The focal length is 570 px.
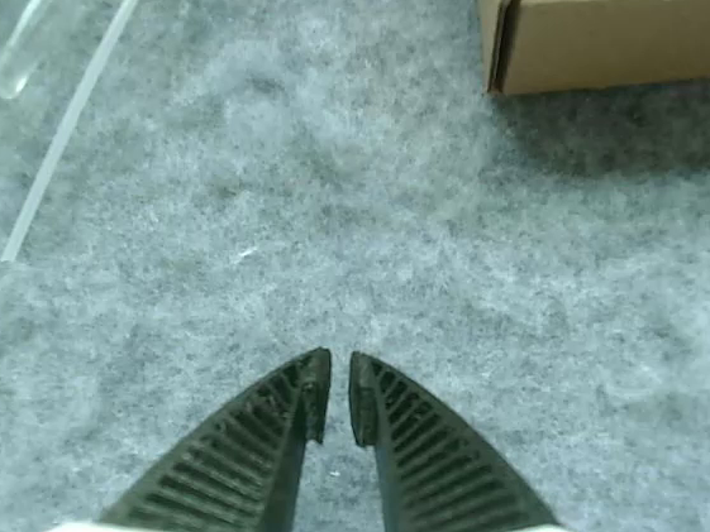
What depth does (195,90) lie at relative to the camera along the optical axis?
161 mm

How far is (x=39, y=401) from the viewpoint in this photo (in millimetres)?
151

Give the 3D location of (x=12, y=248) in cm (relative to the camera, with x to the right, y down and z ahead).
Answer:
(-9.3, -0.5, 16.0)

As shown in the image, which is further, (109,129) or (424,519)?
(109,129)

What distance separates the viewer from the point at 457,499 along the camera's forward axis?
0.276 ft

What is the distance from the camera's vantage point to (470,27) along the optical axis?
0.152 meters

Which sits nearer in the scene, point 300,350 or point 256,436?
point 256,436

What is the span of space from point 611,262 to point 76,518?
0.475 feet

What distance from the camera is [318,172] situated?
15.1 centimetres

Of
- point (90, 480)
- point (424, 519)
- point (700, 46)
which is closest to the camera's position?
point (424, 519)

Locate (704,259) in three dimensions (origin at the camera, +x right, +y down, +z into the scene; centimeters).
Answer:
(8.3, -0.1, 13.2)

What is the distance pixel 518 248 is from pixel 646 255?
30 millimetres

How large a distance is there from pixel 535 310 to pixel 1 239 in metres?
0.143

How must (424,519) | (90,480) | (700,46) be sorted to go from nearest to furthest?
1. (424,519)
2. (700,46)
3. (90,480)

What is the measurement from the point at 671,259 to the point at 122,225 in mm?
140

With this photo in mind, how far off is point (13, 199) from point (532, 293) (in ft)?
0.467

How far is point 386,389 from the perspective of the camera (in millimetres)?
114

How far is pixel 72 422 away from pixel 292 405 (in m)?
0.076

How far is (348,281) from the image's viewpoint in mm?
144

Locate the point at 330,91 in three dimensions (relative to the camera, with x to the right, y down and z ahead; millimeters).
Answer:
(-6, -47, 154)

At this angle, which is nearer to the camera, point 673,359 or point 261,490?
point 261,490

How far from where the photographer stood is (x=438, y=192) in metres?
0.145

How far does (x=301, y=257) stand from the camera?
14.7 cm
